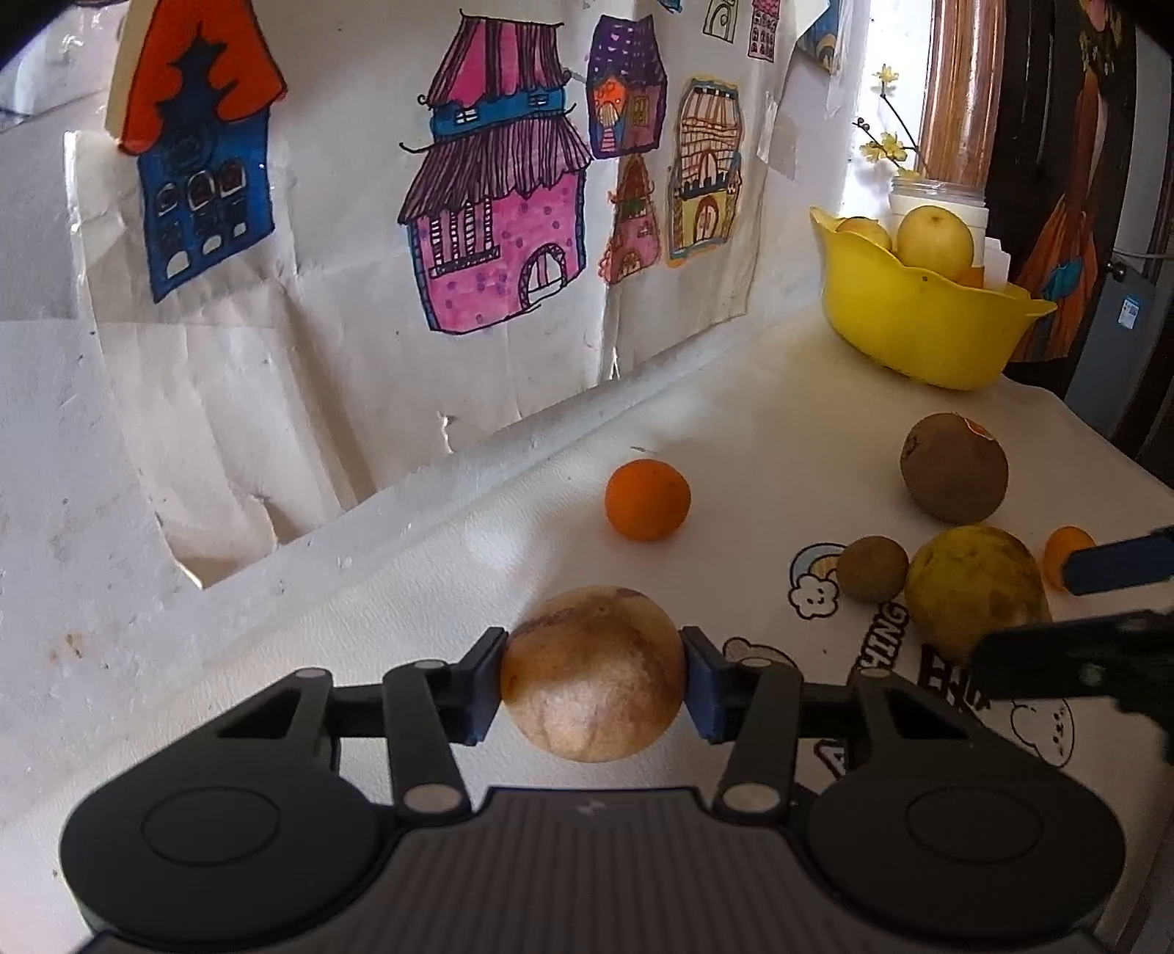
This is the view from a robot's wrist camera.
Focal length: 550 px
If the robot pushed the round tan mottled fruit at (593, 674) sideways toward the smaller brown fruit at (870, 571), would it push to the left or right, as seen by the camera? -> Right
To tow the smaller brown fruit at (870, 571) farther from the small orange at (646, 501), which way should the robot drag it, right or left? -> Right
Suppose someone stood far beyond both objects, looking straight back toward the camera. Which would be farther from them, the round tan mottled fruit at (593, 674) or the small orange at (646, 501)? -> The round tan mottled fruit
